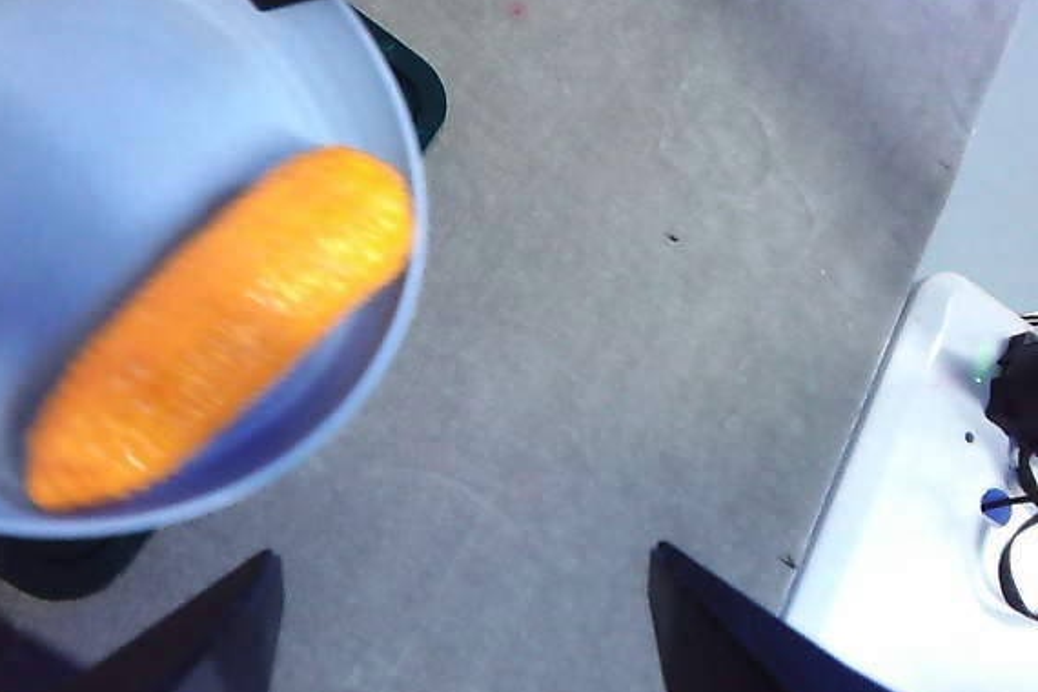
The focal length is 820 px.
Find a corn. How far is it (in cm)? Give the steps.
Position in the image: (221, 323)
Edge pixels: (26, 488), (393, 170)
Size in the image = √((393 − 26)² + (488 − 170)²) = 486 px
True size ≈ 14.2 cm
Depth = focal length × true size ÷ size in the image = 820 × 14.2 ÷ 486 = 24.0 cm
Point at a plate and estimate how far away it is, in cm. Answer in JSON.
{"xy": [39, 135], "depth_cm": 23.7}
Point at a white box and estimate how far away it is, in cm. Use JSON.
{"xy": [920, 536], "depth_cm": 40.9}
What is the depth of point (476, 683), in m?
0.338
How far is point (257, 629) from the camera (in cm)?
10.8
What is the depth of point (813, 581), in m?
0.389
